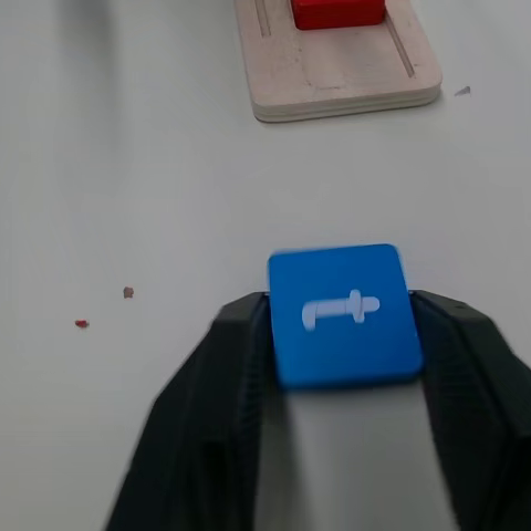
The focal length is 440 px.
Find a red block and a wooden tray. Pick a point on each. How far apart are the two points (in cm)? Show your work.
Red block: at (322, 19), depth ≈ 14.8 cm
Wooden tray: at (347, 71), depth ≈ 14.1 cm
Offset in the image plane ≈ 2.3 cm
Depth offset = 14.8 - 14.1 = 0.7 cm
Distance = √(offset in the image plane² + depth offset²) = √(2.3² + 0.7²) = 2.4 cm
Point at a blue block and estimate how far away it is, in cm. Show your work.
Position in the image: (344, 331)
Edges: (273, 322), (412, 311)
Size in the image = √((412 - 273)² + (322 - 311)²) = 139 px
Real size ≈ 2.9 cm
Distance from the camera = focal length · real size / size in the image = 440 · 2.9 / 139 = 9.2 cm
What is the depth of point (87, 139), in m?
0.131
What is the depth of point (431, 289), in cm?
11.1
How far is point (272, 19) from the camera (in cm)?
15.1
